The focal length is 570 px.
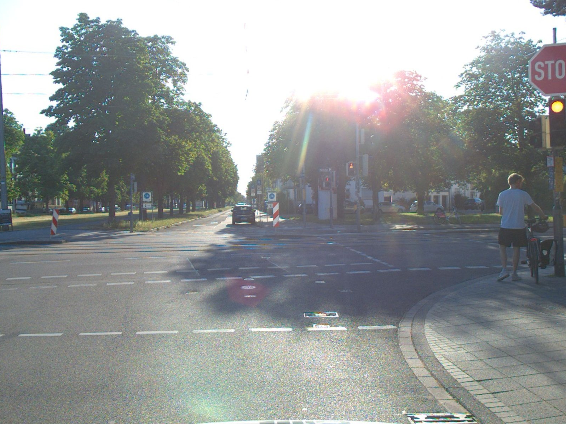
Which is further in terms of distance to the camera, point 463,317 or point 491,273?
point 491,273

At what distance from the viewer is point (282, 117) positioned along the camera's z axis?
5010cm

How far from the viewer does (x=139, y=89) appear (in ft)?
125

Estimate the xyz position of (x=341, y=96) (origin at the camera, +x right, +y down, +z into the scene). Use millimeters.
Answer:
(3565, -6727, 34885)

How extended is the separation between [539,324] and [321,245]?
1208cm

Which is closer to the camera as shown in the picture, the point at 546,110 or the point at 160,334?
the point at 160,334

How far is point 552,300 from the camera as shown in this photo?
26.7 feet

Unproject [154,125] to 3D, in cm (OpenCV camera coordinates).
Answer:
(-845, -543, 3740)

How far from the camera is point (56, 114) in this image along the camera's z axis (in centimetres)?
3628

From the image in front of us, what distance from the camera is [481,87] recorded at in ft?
121

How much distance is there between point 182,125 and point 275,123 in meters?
13.7

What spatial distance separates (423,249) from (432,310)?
860cm

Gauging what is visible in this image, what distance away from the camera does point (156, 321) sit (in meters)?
7.55

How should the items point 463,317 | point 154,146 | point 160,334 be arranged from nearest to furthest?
point 160,334, point 463,317, point 154,146

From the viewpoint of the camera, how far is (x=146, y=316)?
317 inches

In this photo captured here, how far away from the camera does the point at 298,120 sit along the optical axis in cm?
4704

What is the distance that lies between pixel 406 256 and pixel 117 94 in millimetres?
27426

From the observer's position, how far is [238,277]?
37.8 ft

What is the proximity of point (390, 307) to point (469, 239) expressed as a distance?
40.5 feet

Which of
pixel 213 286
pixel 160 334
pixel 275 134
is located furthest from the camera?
pixel 275 134

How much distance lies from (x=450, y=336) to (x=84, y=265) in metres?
10.1

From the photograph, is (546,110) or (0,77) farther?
(546,110)

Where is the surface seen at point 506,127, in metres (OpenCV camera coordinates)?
(12.95, -4.66, 33.25)
